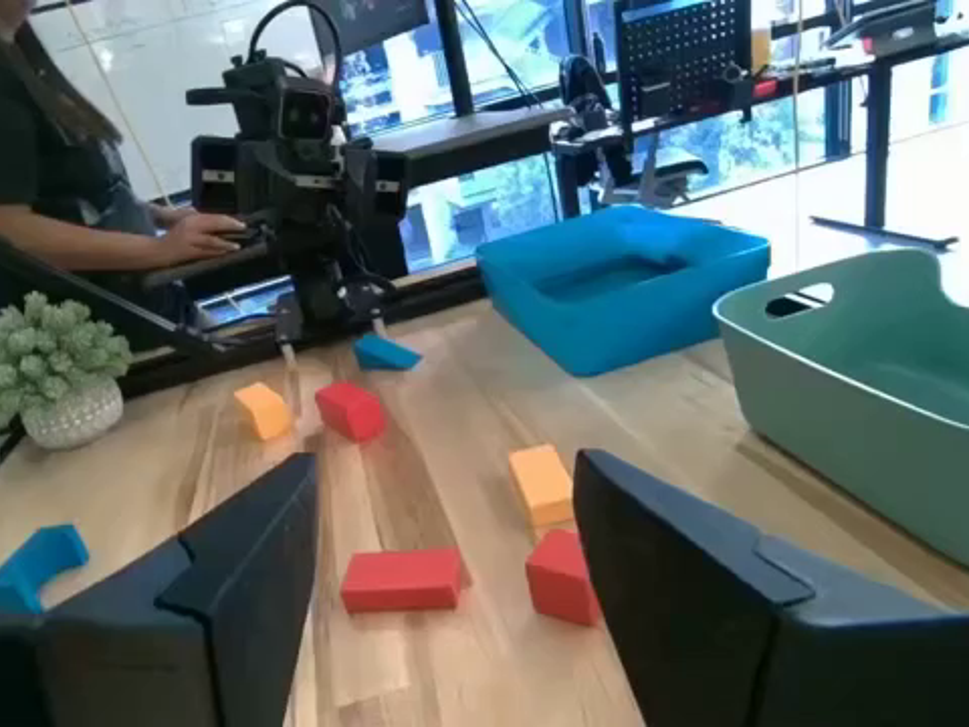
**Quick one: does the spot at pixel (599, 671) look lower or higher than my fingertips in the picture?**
lower

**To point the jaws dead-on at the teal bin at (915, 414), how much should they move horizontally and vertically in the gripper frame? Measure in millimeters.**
right by 196, then down by 53

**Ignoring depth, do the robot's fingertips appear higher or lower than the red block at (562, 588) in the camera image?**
higher

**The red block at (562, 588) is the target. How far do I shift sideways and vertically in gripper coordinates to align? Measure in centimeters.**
right by 6.7, then down by 14.6

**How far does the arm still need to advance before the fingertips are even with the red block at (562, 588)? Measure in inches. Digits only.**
5.9

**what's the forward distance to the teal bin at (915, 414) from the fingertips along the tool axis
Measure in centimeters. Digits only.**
13.8

